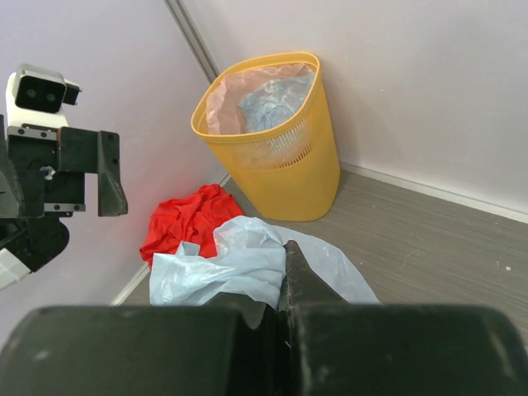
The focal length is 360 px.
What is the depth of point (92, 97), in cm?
76.1
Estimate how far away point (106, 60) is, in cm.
75.7
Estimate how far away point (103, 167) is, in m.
0.41
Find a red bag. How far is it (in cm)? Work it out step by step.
Pixel: (184, 220)
Opposite edges: (141, 247), (239, 208)
Apparent size = sqrt((239 - 141)^2 + (247 - 208)^2) = 105 px
Physical size: about 25.5 cm
Distance = focal length * physical size / apparent size = 360 * 25.5 / 105 = 87.4 cm
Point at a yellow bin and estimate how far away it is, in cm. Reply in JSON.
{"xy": [279, 161], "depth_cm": 67.3}
